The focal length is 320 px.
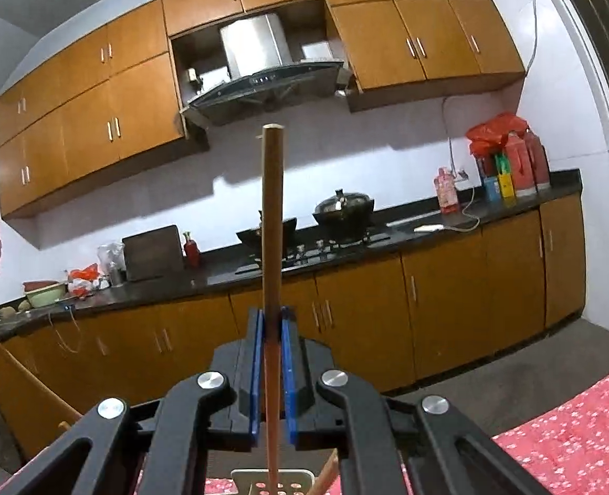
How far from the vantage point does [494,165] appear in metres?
1.720

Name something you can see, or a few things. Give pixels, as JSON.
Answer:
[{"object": "tablecloth", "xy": [598, 429]}]

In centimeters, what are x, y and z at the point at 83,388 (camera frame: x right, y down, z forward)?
(-127.0, 85.5, 145.0)

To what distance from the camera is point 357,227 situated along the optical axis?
5.166 ft

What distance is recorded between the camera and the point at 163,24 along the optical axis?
1.400 m

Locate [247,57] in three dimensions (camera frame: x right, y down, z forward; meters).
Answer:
(-0.283, -1.008, 1.490)

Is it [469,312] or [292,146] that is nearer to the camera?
[469,312]

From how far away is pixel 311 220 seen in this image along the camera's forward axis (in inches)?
74.39

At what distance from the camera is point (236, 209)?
6.237 feet

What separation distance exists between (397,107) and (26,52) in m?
2.732

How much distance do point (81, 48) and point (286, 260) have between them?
1879mm

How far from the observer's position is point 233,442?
6.3cm

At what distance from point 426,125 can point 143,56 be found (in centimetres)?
174.0

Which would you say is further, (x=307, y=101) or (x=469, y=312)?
(x=307, y=101)

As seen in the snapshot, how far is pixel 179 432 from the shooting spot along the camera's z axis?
0.056m

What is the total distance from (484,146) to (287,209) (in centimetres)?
127.5

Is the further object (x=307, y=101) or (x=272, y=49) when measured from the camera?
(x=307, y=101)

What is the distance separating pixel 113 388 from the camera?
1443 millimetres
